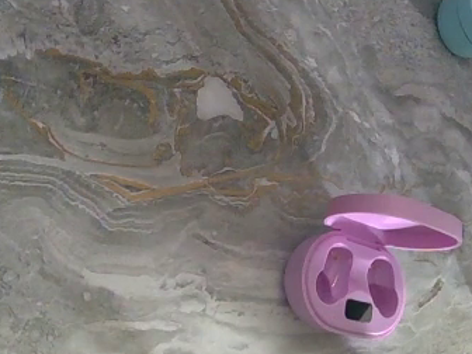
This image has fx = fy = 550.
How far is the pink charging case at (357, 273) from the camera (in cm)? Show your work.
Physical size ≈ 5.9 cm
Edges: (320, 326), (412, 199)
Size in the image = √((412 − 320)² + (326 − 199)²) = 157 px
Depth = focal length × physical size / size in the image = 550 × 5.9 / 157 = 20.7 cm
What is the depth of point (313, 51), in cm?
25.1
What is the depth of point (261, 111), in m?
0.229
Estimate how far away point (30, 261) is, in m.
0.168
